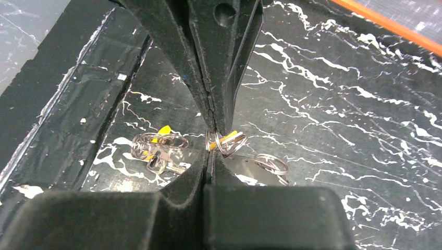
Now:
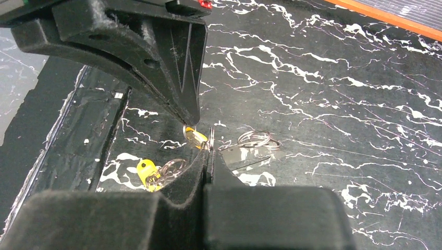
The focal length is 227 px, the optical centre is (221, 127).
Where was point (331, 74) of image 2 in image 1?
[341, 81]
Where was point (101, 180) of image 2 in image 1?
[95, 163]
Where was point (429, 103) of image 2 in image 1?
[434, 123]
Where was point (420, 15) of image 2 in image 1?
[435, 33]
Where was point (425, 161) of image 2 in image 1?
[425, 180]
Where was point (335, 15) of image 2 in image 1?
[350, 22]
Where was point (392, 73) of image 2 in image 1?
[401, 87]
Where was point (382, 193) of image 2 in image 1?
[380, 207]
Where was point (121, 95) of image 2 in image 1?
[124, 76]
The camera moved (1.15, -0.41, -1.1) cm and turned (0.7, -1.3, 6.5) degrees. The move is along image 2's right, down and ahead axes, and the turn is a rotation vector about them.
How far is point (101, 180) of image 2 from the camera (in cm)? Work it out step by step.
Match in image 1: (95, 163)
Lens distortion: small
With the camera's turn undone = (95, 163) rotated by (-0.7, 1.3, -6.5) degrees = (106, 179)
Shift in x = 106 − 101 = 5 px, too small to triangulate
Depth by eye ≈ 27.0 cm
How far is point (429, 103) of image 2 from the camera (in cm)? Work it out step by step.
Match in image 1: (434, 123)
Lens distortion: small
With the camera's turn undone = (434, 123) rotated by (-0.7, 1.3, -6.5) degrees = (442, 101)
Shift in x = 442 − 429 = 13 px
Pixels from centre = 442 − 221 = 221 px
Depth = (focal length × move right − pixels from centre × move ahead) / shift = (227 × 1.15 − 221 × (-1.1)) / 13 = (261.05 − (-243.1)) / 13 = 504.15 / 13 = 38.8 cm
